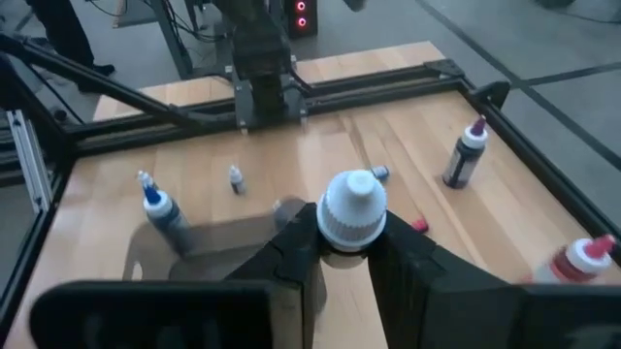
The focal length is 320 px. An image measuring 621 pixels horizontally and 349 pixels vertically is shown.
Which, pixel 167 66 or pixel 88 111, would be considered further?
pixel 167 66

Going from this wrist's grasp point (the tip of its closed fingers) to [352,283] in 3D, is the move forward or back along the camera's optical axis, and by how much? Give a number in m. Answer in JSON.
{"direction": "forward", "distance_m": 0.268}

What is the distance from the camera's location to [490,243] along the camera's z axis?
15.74 inches

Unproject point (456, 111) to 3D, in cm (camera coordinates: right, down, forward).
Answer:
(26.8, -11.7, 57.4)

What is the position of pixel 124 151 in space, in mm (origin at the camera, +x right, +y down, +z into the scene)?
(-329, -40, 552)

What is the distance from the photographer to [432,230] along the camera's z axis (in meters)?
0.417

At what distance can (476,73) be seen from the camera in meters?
2.089

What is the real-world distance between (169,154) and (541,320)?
0.575 m

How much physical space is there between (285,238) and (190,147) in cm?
51.4

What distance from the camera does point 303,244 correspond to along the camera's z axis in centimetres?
7.7

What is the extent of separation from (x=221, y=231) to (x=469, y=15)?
3097 millimetres

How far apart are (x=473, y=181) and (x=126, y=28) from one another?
10.349 feet

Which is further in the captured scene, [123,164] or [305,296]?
[123,164]

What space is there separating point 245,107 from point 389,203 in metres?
0.304

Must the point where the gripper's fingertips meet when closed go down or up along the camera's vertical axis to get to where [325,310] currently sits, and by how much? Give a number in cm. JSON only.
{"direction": "down", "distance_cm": 13.8}

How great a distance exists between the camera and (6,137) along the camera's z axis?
0.562 meters

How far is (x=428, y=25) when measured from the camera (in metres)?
2.564

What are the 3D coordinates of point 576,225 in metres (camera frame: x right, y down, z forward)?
(0.350, 0.067, 0.408)

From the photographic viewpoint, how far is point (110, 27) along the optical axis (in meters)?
2.739

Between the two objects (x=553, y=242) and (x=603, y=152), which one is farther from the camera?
(x=603, y=152)

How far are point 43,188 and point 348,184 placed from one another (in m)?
0.585

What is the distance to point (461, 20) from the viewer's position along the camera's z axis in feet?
8.628

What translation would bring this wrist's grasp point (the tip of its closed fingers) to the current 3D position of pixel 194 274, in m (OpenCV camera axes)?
(-0.156, 0.108, 0.285)

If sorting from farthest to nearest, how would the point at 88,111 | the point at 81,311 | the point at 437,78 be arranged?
the point at 88,111 → the point at 437,78 → the point at 81,311

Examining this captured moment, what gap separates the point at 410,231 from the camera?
86 mm

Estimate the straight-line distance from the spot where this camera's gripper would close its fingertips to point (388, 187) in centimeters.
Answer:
37.5

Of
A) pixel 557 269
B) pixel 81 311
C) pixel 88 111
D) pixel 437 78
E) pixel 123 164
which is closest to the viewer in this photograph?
pixel 81 311
